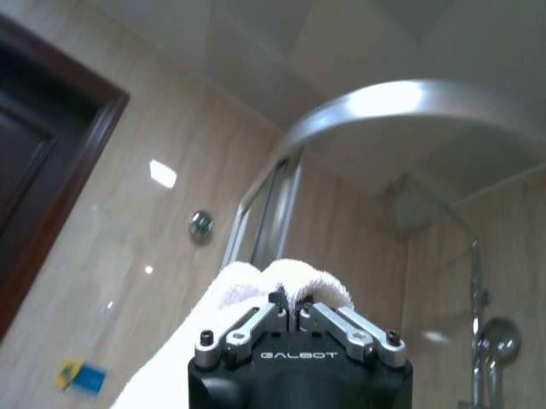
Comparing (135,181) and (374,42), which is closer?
(374,42)

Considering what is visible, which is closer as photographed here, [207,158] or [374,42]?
[374,42]

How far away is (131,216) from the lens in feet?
3.219

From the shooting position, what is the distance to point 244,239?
3.519 ft

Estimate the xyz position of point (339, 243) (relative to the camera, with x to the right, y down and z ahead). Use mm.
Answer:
(285, 114, 1265)

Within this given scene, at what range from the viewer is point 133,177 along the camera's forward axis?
101.5 centimetres

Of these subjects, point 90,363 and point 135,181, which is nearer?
point 90,363

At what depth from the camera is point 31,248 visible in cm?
84.5

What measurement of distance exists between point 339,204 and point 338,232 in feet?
0.345

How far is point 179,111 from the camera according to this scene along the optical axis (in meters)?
1.140

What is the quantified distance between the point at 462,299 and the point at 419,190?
15.04 inches

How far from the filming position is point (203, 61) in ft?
3.773

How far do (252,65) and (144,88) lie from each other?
1.448 feet

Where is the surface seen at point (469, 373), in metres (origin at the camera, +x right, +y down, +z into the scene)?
(0.649, 0.414, 0.931)

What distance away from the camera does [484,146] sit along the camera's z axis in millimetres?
1007

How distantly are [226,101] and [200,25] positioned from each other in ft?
0.844

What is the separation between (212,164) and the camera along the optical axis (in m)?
1.141

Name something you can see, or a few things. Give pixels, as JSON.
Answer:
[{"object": "towel", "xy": [285, 279]}]
